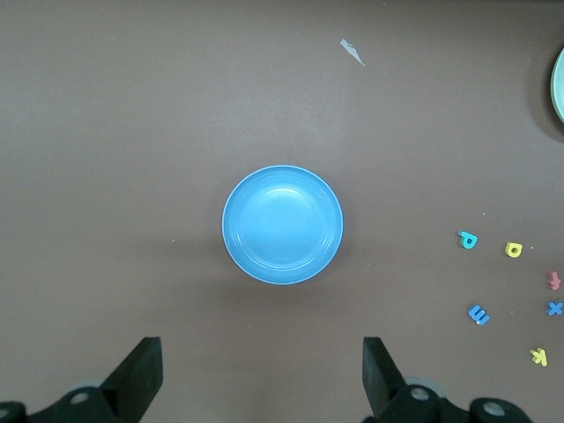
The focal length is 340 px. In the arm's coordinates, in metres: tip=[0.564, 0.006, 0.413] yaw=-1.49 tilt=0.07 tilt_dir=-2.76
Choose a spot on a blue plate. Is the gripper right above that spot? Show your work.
Blue plate: pixel (283, 215)
Going straight down, the gripper lands at: (273, 215)
Gap right in the picture ≈ 0.016 m
Gap up in the picture ≈ 0.000 m
Picture right, in the arm's axes = (cos(yaw), sin(yaw)) = (cos(-1.49), sin(-1.49)) = (0.081, -0.997)
Picture up, in the arm's axes = (-sin(yaw), cos(yaw)) = (0.997, 0.081)
Move = gap right × picture right + gap up × picture up = 0.016 × (0.081, -0.997) + 0.000 × (0.997, 0.081) = (0.001, -0.016) m
Target = tip + move = (0.564, 0.006) + (0.001, -0.016) = (0.565, -0.010) m
Distance to move = √(0.001² + (-0.016)²) = 0.016 m
Lined up (within 0.02 m)? 0.016 < 0.02, so yes
